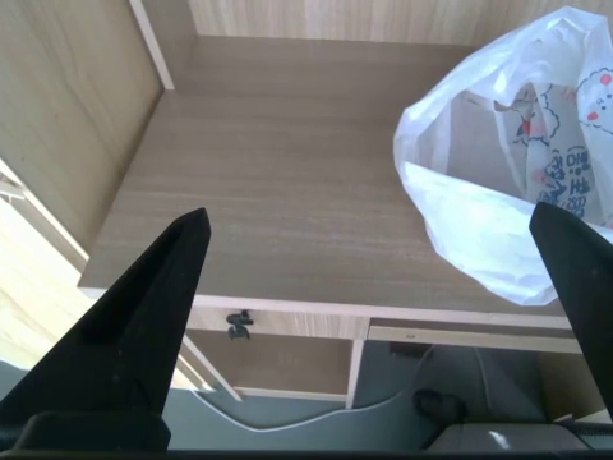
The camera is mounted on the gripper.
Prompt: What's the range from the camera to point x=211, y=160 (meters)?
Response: 0.561 meters

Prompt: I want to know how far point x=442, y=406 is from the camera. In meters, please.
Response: 1.038 meters

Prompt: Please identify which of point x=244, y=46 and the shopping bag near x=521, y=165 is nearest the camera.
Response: the shopping bag near x=521, y=165

